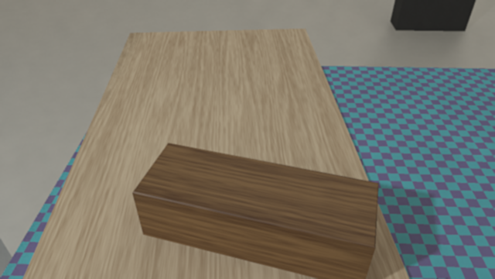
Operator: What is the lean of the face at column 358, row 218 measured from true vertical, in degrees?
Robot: Approximately 90°.
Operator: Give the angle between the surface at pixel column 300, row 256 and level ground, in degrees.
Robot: Approximately 90°.
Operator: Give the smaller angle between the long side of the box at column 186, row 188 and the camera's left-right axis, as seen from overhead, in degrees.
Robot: Approximately 16°.
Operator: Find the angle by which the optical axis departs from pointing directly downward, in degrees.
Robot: Approximately 52°.
